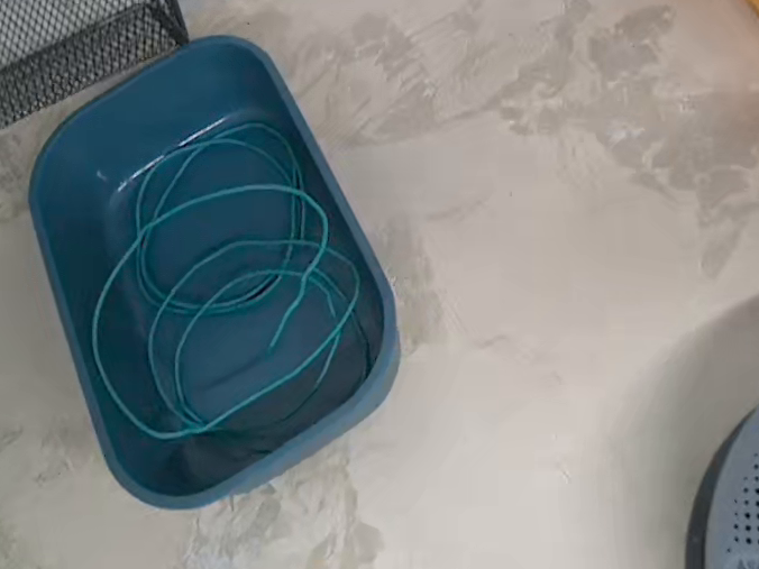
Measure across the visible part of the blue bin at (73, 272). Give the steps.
Actual size ≈ 17.1 cm
Edges: (69, 344), (347, 200)
Apparent size = sqrt((347 - 69)^2 + (344 - 200)^2) = 313 px
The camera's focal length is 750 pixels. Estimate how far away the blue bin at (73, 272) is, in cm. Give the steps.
Depth = focal length * actual size / apparent size = 750 * 17.1 / 313 = 41.0 cm
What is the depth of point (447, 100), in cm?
49.2
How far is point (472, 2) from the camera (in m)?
0.52
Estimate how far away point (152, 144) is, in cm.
50.0
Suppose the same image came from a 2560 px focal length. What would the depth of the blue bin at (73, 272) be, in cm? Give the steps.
Depth = focal length * actual size / apparent size = 2560 * 17.1 / 313 = 139.9 cm
